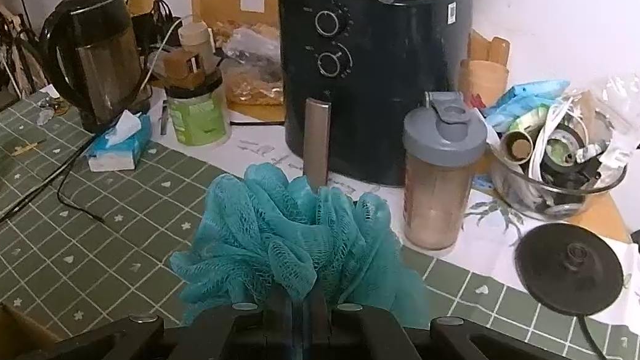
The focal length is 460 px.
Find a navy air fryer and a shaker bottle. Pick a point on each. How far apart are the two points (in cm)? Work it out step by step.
Navy air fryer: pixel (370, 57), depth ≈ 51.5 cm
Shaker bottle: pixel (442, 132), depth ≈ 42.1 cm
Gap in the image plane ≈ 10.8 cm
Depth gap = 51.5 − 42.1 = 9.4 cm
Straight-line distance = √(gap in the image plane² + depth gap²) = √(10.8² + 9.4²) = 14.3 cm
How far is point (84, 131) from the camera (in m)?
0.823
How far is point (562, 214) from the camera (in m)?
0.512
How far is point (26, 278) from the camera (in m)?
0.530
